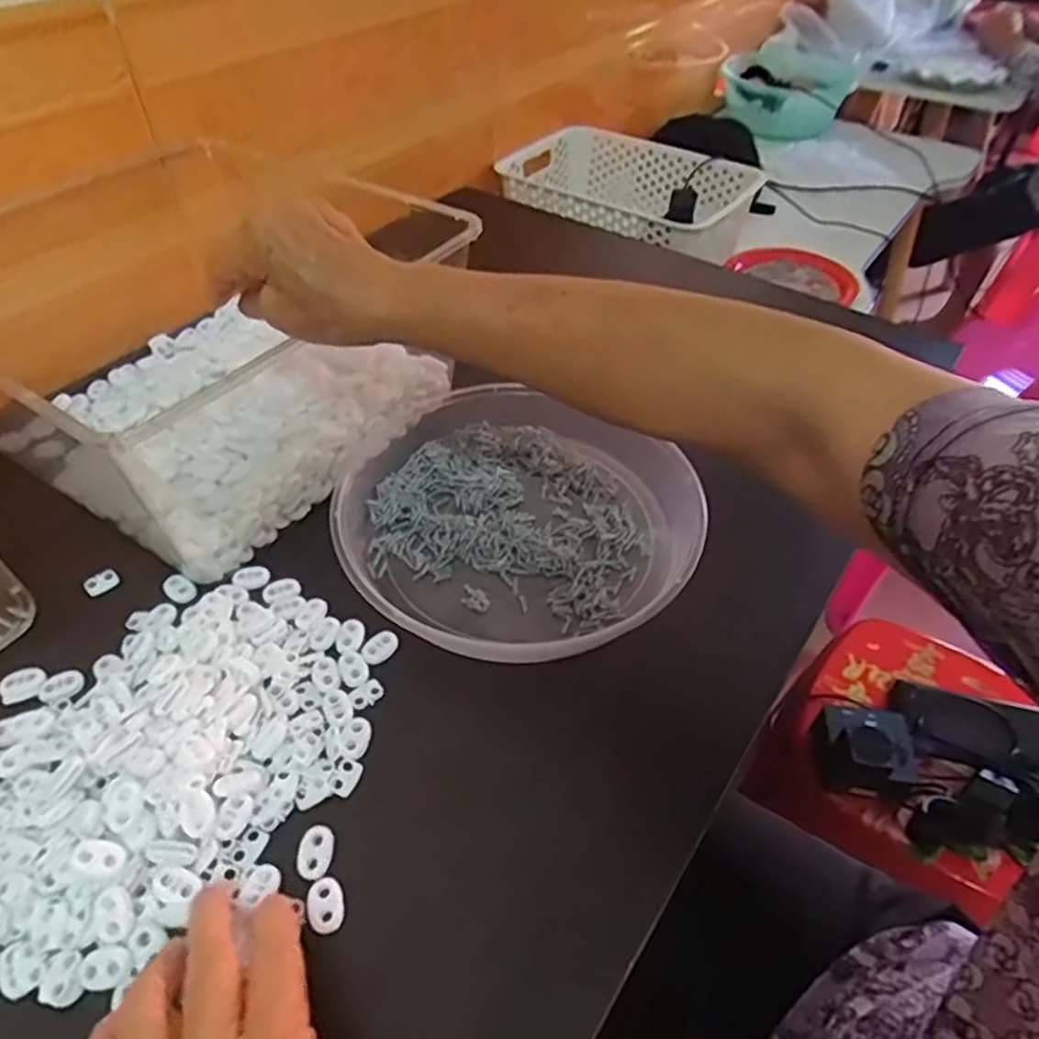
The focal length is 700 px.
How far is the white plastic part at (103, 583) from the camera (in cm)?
44.6
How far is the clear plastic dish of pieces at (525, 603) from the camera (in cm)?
47.8
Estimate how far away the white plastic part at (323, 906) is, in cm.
32.1
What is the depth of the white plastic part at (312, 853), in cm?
33.5
